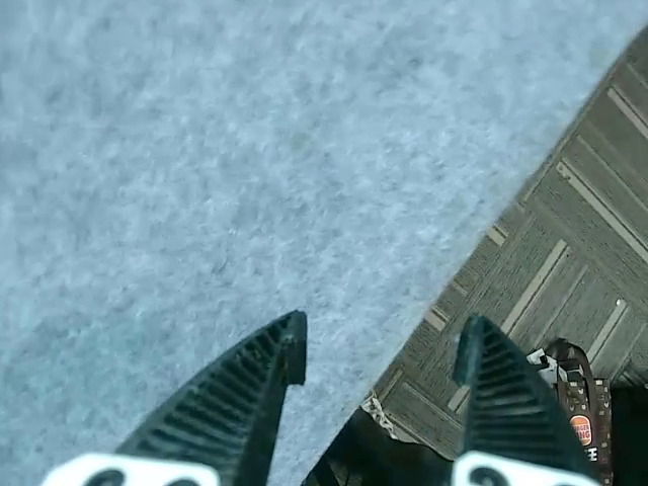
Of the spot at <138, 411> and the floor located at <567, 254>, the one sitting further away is the floor located at <567, 254>.
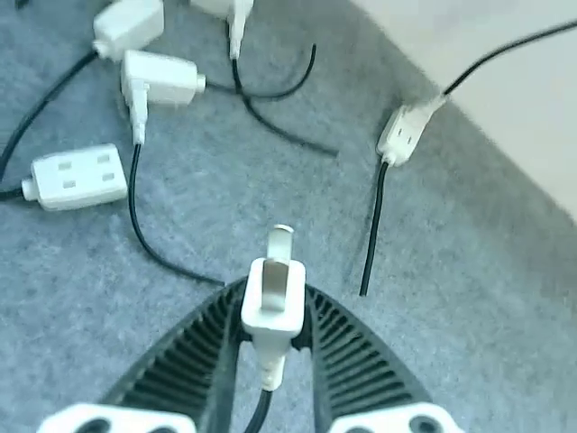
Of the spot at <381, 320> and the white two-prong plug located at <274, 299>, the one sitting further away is the spot at <381, 320>.
